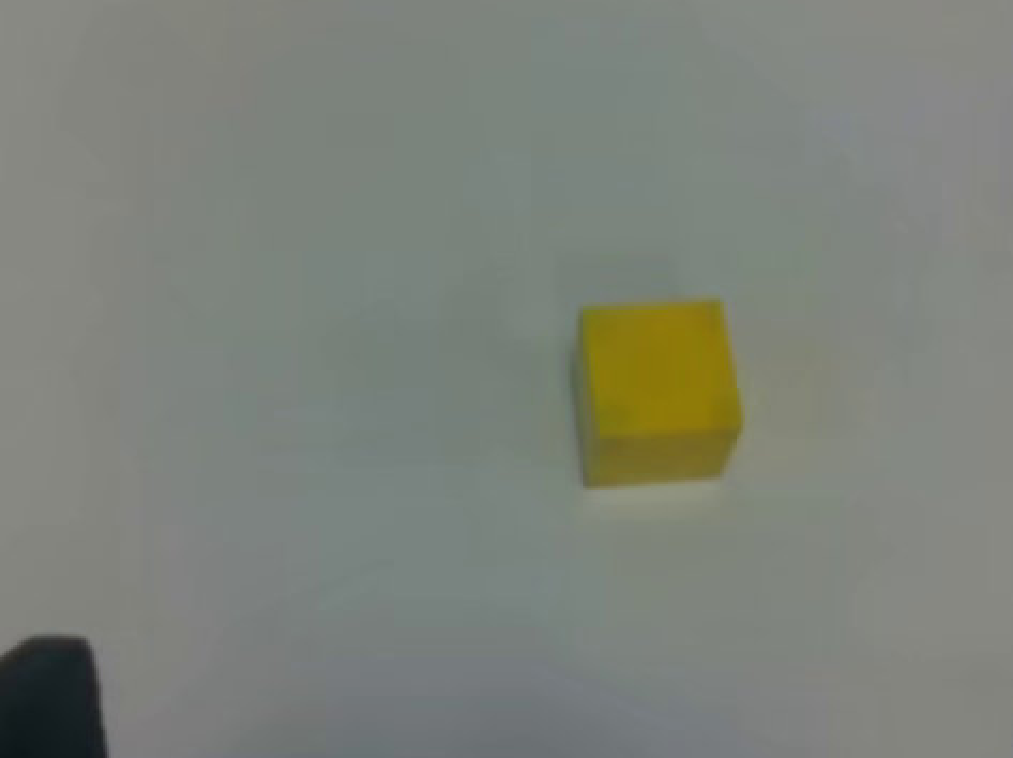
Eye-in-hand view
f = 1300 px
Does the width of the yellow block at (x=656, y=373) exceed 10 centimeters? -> no
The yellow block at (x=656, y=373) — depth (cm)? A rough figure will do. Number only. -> 33
